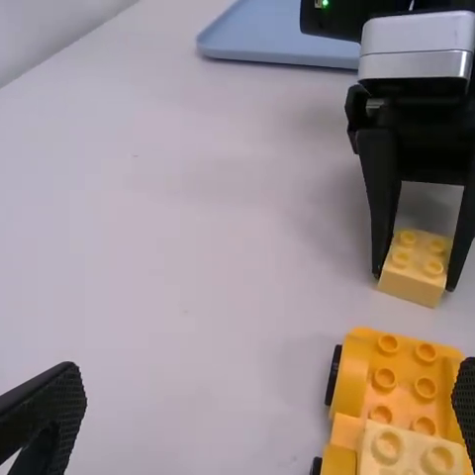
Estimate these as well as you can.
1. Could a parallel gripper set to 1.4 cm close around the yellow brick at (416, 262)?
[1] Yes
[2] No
2
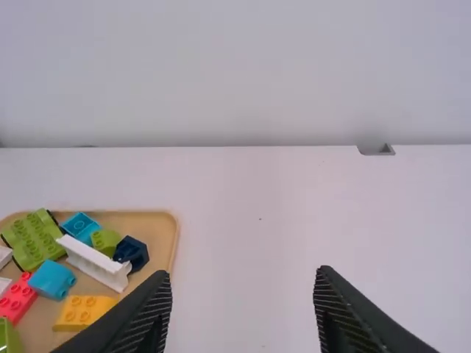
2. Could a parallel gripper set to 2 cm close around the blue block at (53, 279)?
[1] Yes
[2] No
2
